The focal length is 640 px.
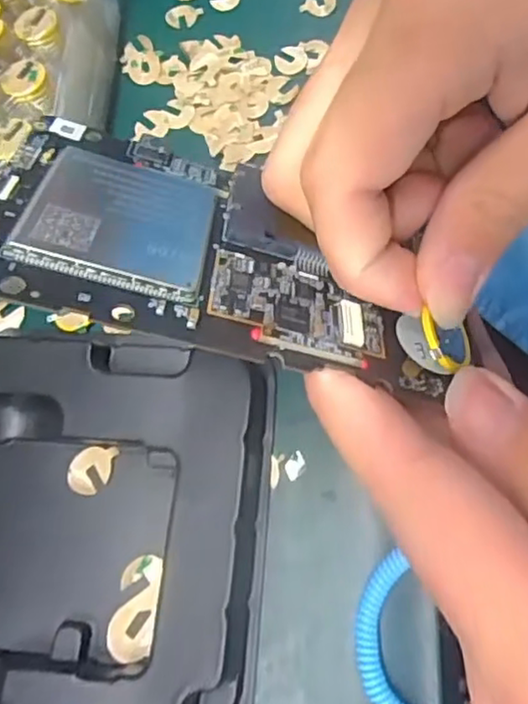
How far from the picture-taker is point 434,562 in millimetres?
135

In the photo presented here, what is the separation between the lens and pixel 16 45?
29.2cm

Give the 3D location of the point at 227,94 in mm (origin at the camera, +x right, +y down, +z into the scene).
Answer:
(-20, -136, 321)

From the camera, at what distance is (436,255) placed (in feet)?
0.504

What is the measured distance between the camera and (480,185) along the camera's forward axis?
0.149m

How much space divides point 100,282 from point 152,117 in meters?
0.214

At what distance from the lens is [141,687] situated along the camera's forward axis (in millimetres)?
261

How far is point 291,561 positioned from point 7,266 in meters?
0.180

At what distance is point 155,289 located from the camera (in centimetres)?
14.8

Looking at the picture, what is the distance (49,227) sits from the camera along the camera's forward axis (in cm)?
14.6

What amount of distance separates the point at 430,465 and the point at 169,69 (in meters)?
0.278

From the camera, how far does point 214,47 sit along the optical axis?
0.327 metres

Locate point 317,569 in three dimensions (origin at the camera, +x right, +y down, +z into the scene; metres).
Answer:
(0.023, 0.078, 0.278)

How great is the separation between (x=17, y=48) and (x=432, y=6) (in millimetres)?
242

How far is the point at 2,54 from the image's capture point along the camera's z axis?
0.292 meters

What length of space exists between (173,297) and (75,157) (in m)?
0.049

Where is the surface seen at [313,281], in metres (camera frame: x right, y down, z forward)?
(0.013, -0.019, 0.169)
